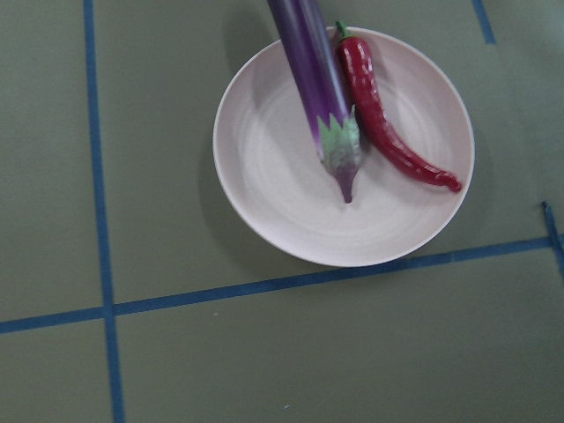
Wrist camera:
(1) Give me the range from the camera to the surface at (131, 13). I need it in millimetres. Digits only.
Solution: 428
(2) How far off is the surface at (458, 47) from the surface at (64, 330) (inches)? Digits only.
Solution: 18.1
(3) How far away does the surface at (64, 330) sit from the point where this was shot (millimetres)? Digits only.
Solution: 361
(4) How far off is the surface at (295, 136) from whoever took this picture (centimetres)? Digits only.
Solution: 38.8
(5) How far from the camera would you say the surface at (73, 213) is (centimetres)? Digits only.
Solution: 38.3
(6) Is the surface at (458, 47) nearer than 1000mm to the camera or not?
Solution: yep
